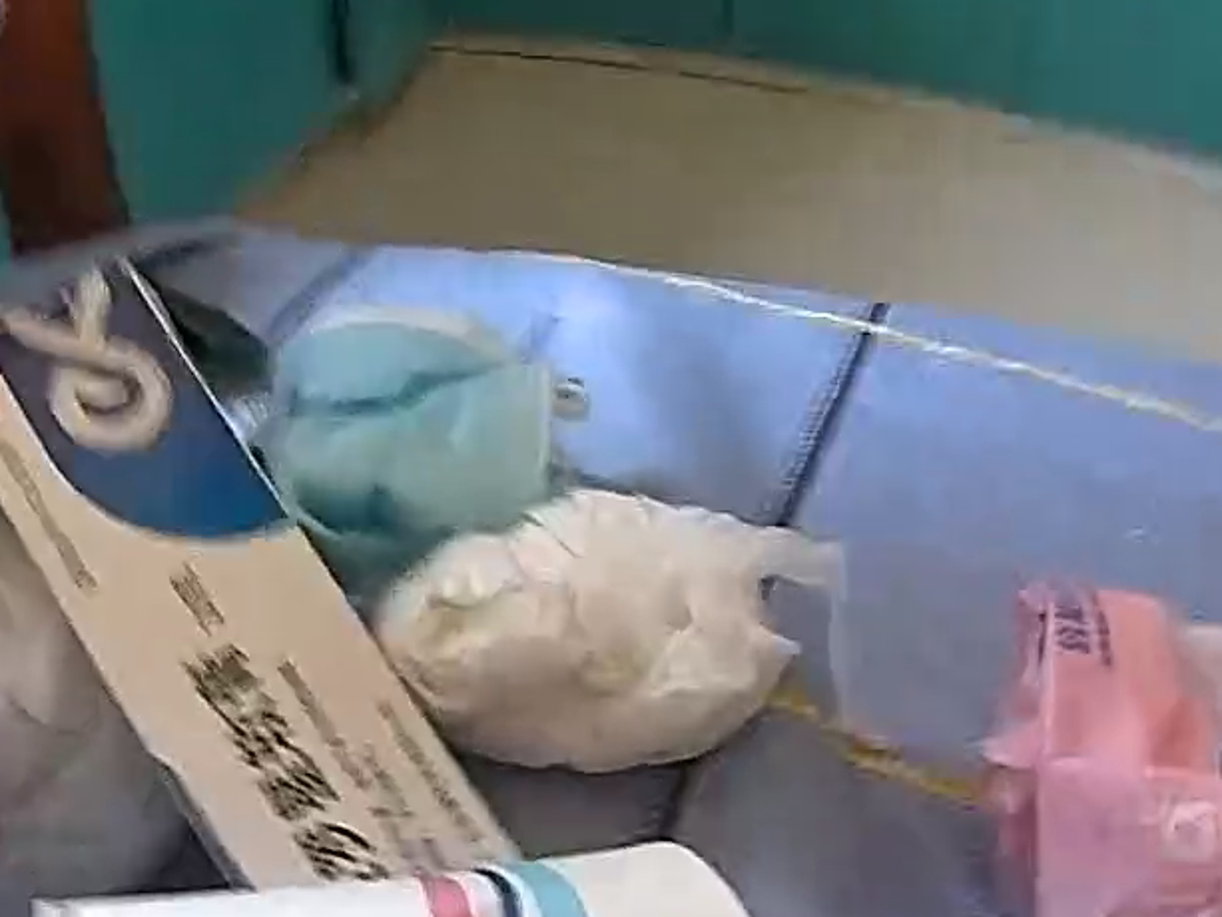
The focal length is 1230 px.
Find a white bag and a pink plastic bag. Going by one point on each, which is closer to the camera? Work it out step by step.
White bag: at (607, 632), depth ≈ 20.8 cm
Pink plastic bag: at (1171, 766), depth ≈ 15.4 cm
Compare the depths: 15.4 < 20.8
Answer: pink plastic bag
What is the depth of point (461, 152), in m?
1.44
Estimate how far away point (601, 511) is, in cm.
22.4
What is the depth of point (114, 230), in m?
0.40
